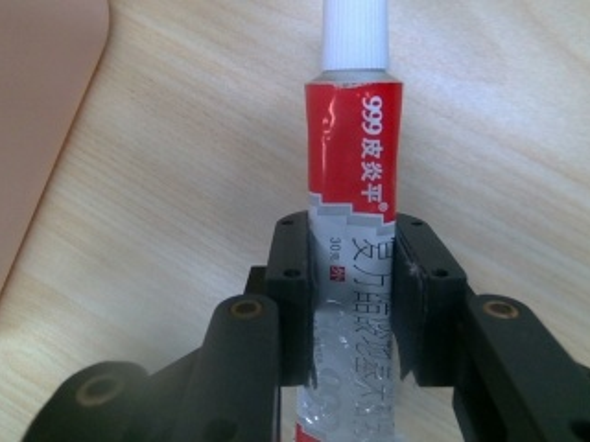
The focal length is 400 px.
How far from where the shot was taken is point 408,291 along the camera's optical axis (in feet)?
0.27

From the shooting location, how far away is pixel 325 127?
0.268 feet

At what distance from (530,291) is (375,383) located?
0.201 feet

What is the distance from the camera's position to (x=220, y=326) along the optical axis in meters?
0.07

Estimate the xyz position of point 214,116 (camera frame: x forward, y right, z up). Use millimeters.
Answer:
(121, -24, 31)

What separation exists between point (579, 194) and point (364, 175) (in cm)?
7.2

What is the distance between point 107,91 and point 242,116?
43mm

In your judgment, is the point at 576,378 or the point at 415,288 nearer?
the point at 576,378

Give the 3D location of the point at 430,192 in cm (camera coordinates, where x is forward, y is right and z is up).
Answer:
(11.6, 4.0, 0.8)

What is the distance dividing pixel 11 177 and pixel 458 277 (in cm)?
11.9

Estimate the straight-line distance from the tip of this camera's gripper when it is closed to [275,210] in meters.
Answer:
0.03

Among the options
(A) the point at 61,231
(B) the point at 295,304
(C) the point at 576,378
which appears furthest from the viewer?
(A) the point at 61,231

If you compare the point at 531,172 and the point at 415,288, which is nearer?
the point at 415,288

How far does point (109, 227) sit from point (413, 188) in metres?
0.10

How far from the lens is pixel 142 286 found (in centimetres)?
13.7

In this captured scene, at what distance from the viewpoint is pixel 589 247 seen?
0.11 m

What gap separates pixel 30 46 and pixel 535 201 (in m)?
0.14

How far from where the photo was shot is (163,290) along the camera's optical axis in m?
0.14

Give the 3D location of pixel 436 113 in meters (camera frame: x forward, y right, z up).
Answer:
(0.111, 0.040, 0.030)

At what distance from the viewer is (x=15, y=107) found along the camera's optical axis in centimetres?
10.1

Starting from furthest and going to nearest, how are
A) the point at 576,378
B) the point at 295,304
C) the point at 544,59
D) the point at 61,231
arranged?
the point at 61,231 > the point at 544,59 > the point at 295,304 > the point at 576,378

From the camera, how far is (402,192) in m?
0.12

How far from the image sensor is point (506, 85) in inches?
4.19

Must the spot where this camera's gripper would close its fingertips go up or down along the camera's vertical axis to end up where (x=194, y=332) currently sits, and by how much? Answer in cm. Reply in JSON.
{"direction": "down", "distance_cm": 3.2}

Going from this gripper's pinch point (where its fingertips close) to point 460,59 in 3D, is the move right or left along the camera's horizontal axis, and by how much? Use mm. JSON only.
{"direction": "right", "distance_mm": 31}

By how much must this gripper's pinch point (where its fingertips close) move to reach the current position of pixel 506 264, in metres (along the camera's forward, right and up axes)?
(0.006, 0.050, -0.007)

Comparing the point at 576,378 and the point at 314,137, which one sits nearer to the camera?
the point at 576,378
